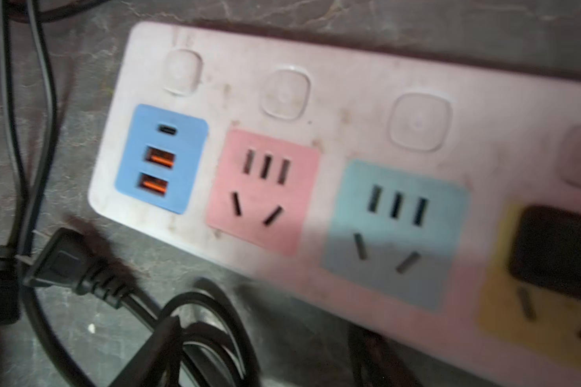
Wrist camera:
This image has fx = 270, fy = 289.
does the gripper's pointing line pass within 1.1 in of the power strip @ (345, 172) No
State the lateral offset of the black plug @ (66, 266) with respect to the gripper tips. 9.8 cm left
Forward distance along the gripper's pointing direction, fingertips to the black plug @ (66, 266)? 3.6 cm
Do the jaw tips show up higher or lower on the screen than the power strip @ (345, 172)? Lower
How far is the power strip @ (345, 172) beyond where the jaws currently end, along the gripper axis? 1.3 cm
